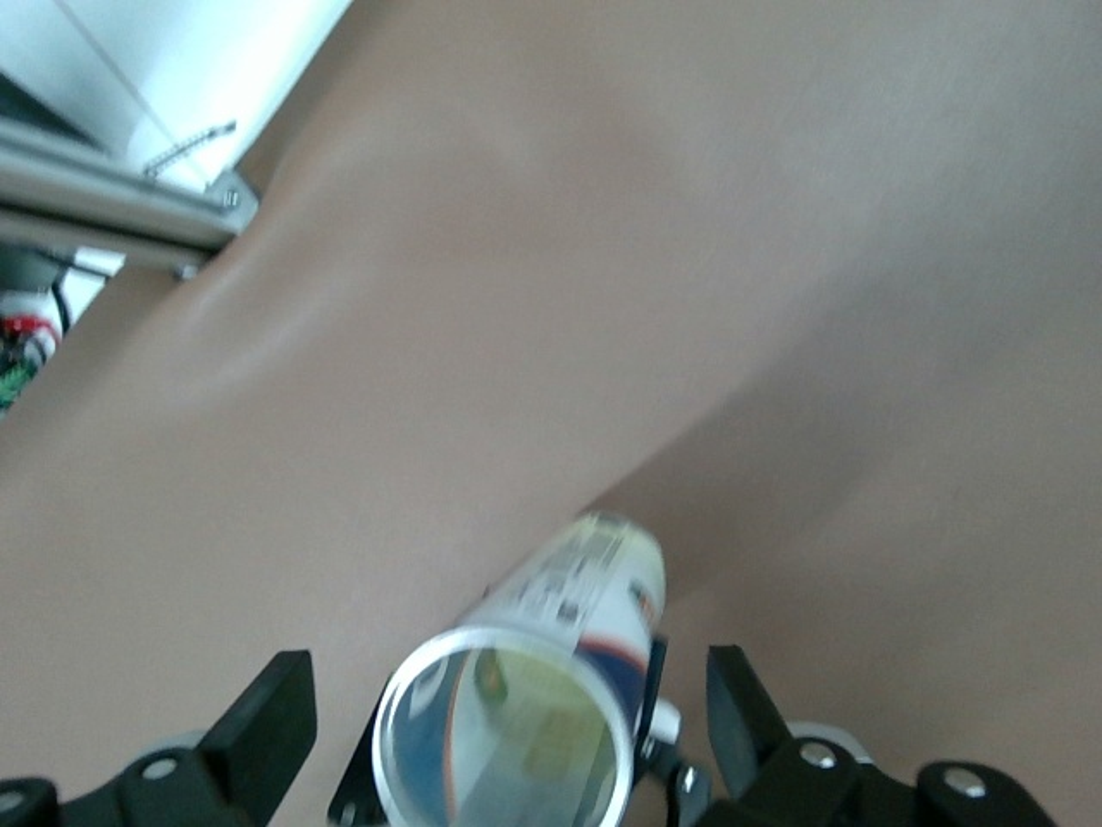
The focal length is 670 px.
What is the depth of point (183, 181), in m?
0.425
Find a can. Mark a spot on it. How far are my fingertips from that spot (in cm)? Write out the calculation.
Where the fingertips would meet: pixel (511, 659), depth ≈ 16.4 cm
Can: pixel (507, 722), depth ≈ 21.4 cm
Forward = object depth - fingertip depth = 21.4 - 16.4 = 5.0 cm
Right of the fingertips ≈ -0.5 cm
Down from the fingertips ≈ 3.9 cm
Total distance = √(forward² + right² + down²) = √(5.0² + (-0.5)² + 3.9²) = 6.4 cm
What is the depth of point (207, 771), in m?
0.105
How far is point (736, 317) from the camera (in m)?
0.360
